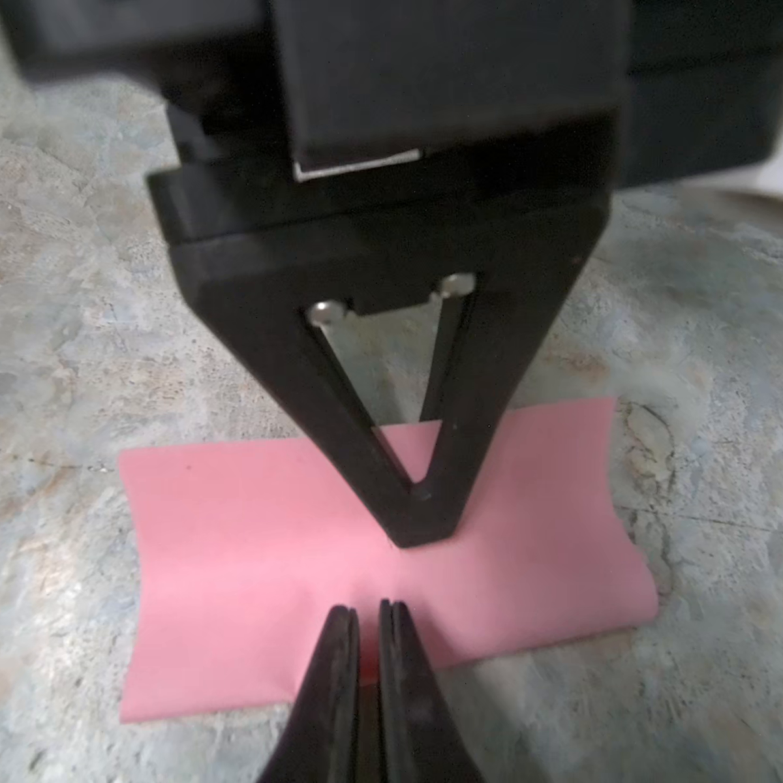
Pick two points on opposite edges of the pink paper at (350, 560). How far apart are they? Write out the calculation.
True span ≈ 12.1 cm
Edges: (141, 585), (623, 528)
Span in pixels = sqrt((623 - 141)^2 + (585 - 528)^2) = 485 px
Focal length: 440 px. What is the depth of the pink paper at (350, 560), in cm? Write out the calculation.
Distance = focal length * true span / span in pixels = 440 * 12.1 / 485 = 11.0 cm
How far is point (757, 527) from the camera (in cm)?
12.1
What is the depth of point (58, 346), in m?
0.147
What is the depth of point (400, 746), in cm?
6.5
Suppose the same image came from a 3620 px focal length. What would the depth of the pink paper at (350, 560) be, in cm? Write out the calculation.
Distance = focal length * true span / span in pixels = 3620 * 12.1 / 485 = 90.3 cm
